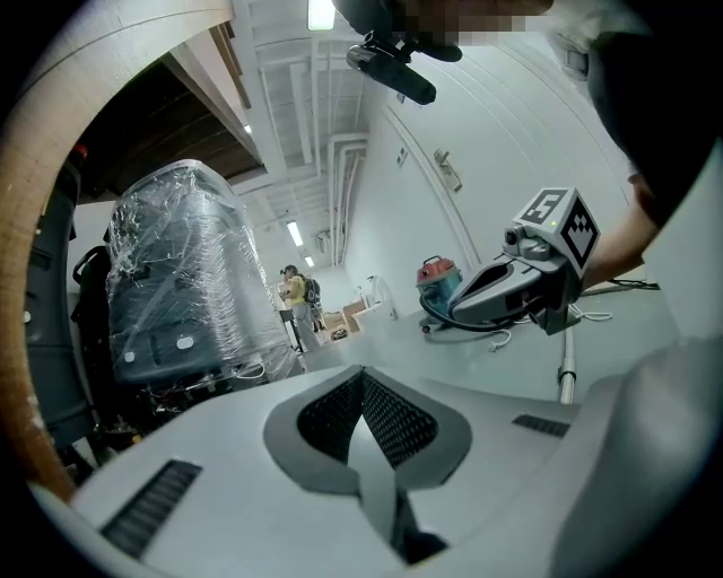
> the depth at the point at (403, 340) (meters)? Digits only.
1.187
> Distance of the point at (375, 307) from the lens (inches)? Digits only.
121.6
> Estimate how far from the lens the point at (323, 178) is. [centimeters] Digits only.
272.6
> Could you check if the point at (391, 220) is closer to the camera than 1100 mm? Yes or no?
no
